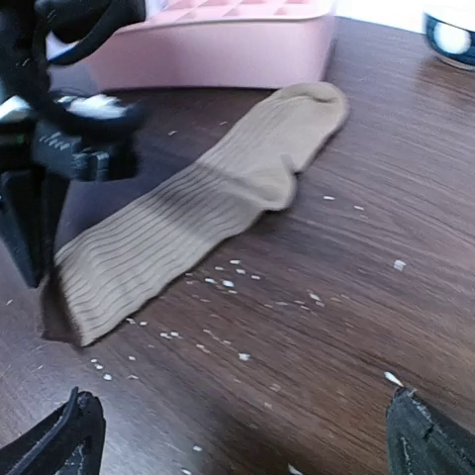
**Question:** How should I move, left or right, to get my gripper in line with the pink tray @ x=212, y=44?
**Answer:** Left

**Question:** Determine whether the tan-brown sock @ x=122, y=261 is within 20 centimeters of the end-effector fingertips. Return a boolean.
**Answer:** True

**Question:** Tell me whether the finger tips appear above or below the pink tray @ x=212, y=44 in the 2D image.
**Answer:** Below

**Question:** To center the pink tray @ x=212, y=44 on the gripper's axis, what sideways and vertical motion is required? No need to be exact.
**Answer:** Left 0.03 meters / up 0.14 meters

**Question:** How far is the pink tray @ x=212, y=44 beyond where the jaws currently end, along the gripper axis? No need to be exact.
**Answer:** 0.27 meters

